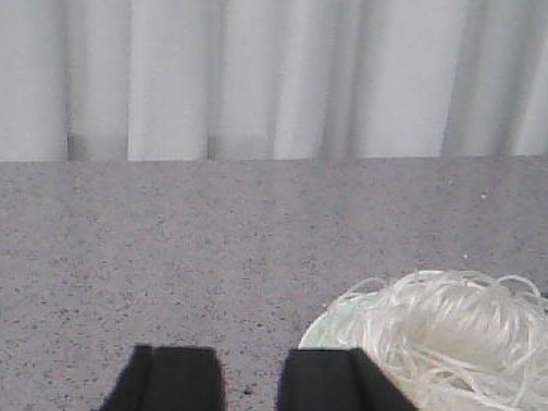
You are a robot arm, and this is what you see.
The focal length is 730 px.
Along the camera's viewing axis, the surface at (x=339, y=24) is 28.0 inches out.
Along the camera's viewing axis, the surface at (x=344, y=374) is 4.1 inches out.
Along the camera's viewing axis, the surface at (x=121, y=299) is 19.1 inches out.
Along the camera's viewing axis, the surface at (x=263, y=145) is 29.0 inches out.
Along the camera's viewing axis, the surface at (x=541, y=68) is 29.4 inches out.
